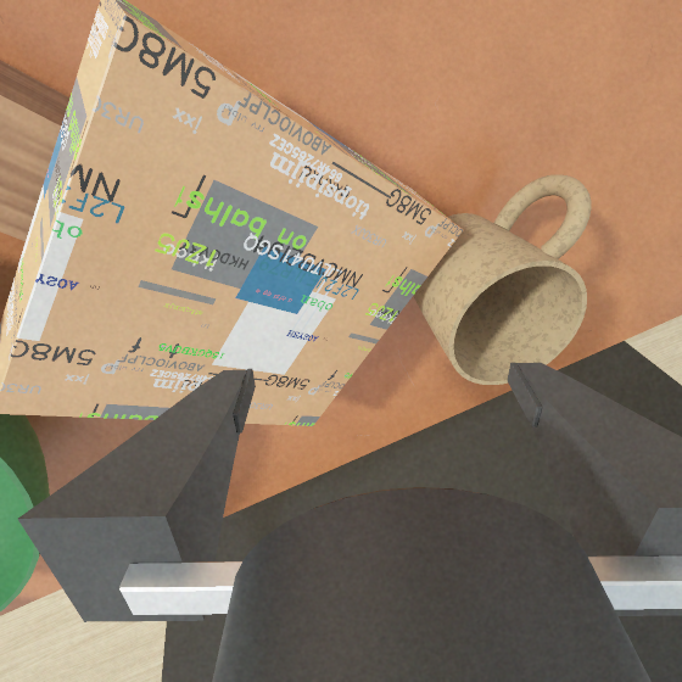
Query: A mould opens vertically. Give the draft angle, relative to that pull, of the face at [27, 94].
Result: ~0°.
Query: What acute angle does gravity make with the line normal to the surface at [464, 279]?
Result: ~87°.
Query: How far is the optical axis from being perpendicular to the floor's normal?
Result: ~52°.
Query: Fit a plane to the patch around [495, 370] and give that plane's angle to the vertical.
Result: ~2°.
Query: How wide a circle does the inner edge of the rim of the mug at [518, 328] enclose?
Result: ~6.7 cm.
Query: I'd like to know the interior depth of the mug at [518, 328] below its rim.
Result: ~6.8 cm.
